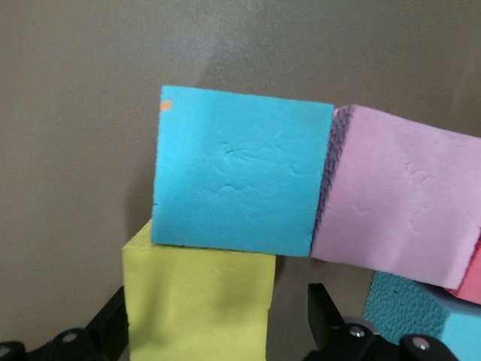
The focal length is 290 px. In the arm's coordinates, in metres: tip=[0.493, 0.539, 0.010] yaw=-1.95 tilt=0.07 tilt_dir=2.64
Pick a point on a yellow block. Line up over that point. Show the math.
Yellow block: pixel (198, 302)
Going straight down, the gripper lands at: (223, 287)
Offset right in the image ≈ -0.006 m
Offset up in the image ≈ 0.022 m (measured parallel to the ground, though from here the point appears below the landing spot)
Image right, in the arm's axes = (cos(yaw), sin(yaw)) = (cos(-1.95), sin(-1.95)) = (-0.370, -0.929)
Image up, in the arm's axes = (-sin(yaw), cos(yaw)) = (0.929, -0.370)
Move = offset right · image right + offset up · image up = -0.006 · (-0.370, -0.929) + 0.022 · (0.929, -0.370) = (0.023, -0.003) m
Target = tip + move = (0.493, 0.539) + (0.023, -0.003) = (0.516, 0.536) m
Distance to move = √(0.023² + (-0.003)²) = 0.023 m
Already lined up (within 0.02 m)? 0.023 ≥ 0.02, so no
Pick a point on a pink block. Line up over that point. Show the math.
Pink block: pixel (400, 213)
Going straight down, the gripper lands at: (223, 287)
Offset right in the image ≈ 0.070 m
Offset up in the image ≈ 0.057 m
Image right, in the arm's axes = (cos(yaw), sin(yaw)) = (cos(-1.95), sin(-1.95)) = (-0.370, -0.929)
Image up, in the arm's axes = (-sin(yaw), cos(yaw)) = (0.929, -0.370)
Move = offset right · image right + offset up · image up = 0.070 · (-0.370, -0.929) + 0.057 · (0.929, -0.370) = (0.027, -0.086) m
Target = tip + move = (0.493, 0.539) + (0.027, -0.086) = (0.520, 0.453) m
Distance to move = √(0.027² + (-0.086)²) = 0.090 m
Already lined up (within 0.02 m)? 0.090 ≥ 0.02, so no
